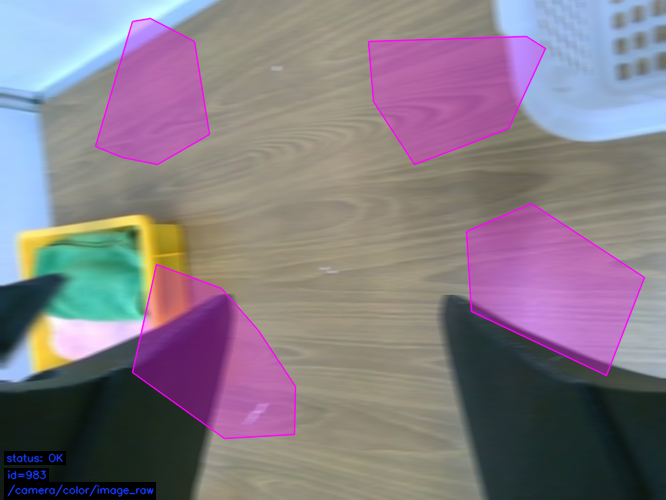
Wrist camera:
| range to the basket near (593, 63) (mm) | 265 |
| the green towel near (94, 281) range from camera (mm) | 551 |
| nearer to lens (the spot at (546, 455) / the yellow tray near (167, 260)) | spot at (546, 455) |
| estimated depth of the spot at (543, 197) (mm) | 295 |
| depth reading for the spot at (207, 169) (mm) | 489 |
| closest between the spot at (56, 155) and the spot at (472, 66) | spot at (472, 66) |
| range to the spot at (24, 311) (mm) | 337 |
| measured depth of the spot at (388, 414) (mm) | 375 |
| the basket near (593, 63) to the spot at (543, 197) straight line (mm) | 91 |
